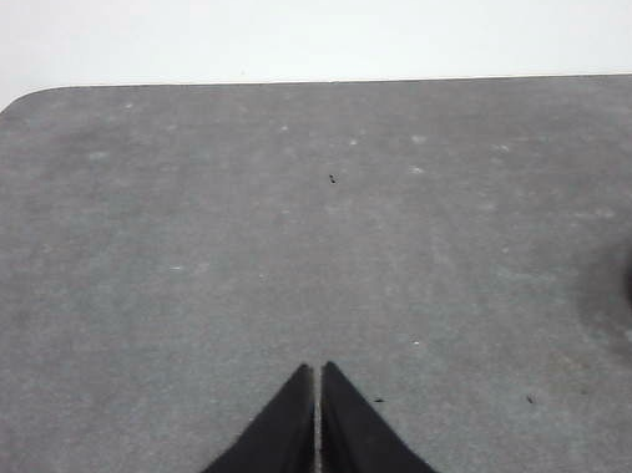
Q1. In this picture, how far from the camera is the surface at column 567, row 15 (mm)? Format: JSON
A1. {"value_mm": 691}

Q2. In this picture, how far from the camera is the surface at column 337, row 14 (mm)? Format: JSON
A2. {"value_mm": 668}

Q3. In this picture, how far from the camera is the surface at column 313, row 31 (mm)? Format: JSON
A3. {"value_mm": 676}

